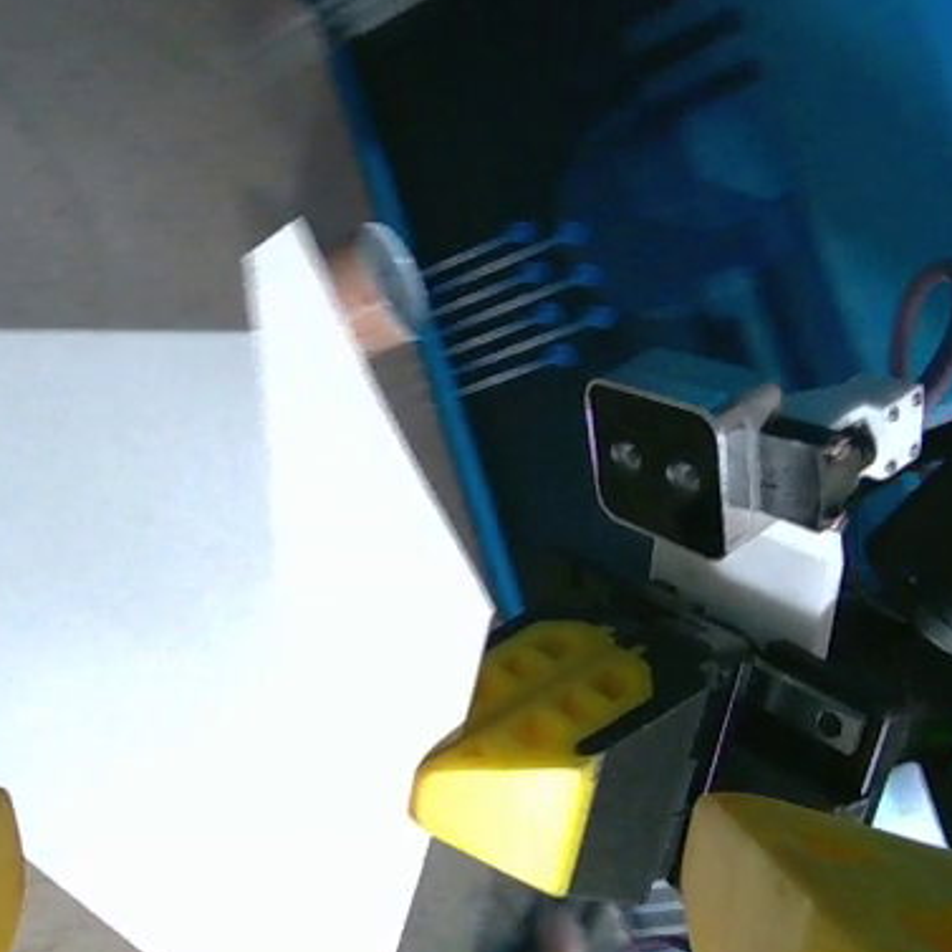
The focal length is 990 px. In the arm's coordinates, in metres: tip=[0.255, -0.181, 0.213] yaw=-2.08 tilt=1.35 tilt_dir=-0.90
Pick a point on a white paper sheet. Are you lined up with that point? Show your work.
White paper sheet: pixel (299, 617)
Going straight down, the gripper lands: left of the image
Offset right in the image ≈ 0.058 m
Offset up in the image ≈ 0.067 m
Image right, in the arm's axes = (cos(yaw), sin(yaw)) = (cos(-2.08), sin(-2.08)) = (-0.487, -0.873)
Image up, in the arm's axes = (-sin(yaw), cos(yaw)) = (0.873, -0.487)
Move = offset right × image right + offset up × image up = 0.058 × (-0.487, -0.873) + 0.067 × (0.873, -0.487) = (0.030, -0.083) m
Target = tip + move = (0.255, -0.181) + (0.030, -0.083) = (0.285, -0.264) m
Distance to move = √(0.030² + (-0.083)²) = 0.088 m
Lined up (within 0.02 m)? 0.088 ≥ 0.02, so no
